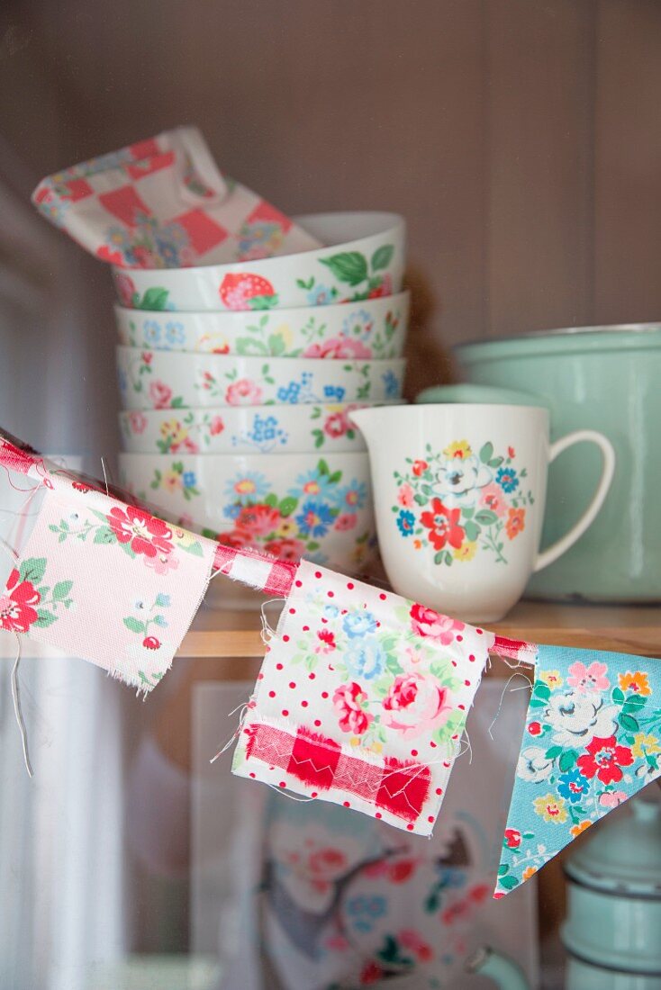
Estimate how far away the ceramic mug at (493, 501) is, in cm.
49.8
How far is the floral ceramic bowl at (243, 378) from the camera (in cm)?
52.9
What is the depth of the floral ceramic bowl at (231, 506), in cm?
53.1
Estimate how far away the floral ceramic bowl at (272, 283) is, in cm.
52.7
